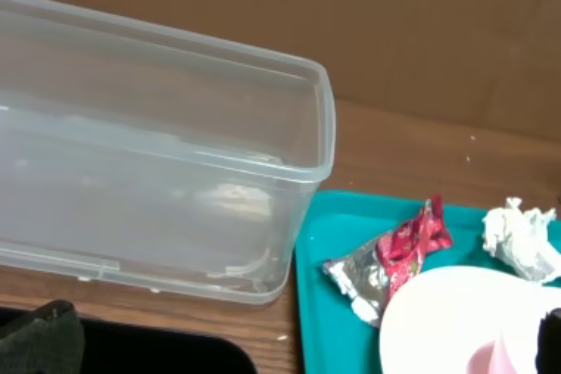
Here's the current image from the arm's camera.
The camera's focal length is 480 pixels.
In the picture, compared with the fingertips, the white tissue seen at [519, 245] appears higher.
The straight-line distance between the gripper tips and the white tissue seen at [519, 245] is 31.9 centimetres.
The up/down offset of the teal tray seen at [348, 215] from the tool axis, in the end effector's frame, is 15.1 centimetres down.
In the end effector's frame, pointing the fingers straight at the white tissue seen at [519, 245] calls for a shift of 16.0 centimetres to the right and 14.9 centimetres down.
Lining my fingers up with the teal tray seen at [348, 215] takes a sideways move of 3.1 centimetres to the right.
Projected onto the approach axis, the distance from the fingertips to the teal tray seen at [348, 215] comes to 27.5 centimetres.
